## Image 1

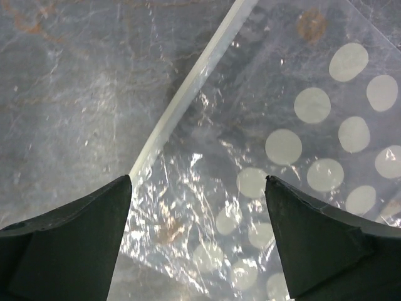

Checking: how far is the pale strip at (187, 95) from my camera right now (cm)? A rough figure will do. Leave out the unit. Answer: 19
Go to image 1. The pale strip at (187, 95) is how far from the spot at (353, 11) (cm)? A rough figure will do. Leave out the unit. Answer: 14
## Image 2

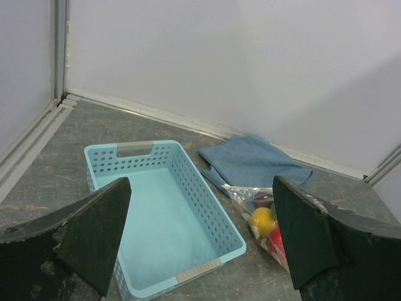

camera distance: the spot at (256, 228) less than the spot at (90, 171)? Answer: nope
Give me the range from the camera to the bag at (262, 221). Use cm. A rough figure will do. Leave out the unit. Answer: 52
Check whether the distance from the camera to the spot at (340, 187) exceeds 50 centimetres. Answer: yep
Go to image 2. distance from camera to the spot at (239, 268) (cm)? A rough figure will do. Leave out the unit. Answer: 48
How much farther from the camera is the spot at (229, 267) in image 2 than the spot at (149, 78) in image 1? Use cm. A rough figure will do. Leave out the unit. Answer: 29
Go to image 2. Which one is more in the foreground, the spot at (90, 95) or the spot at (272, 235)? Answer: spot at (272, 235)
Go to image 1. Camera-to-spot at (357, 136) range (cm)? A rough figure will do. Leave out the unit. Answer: 21
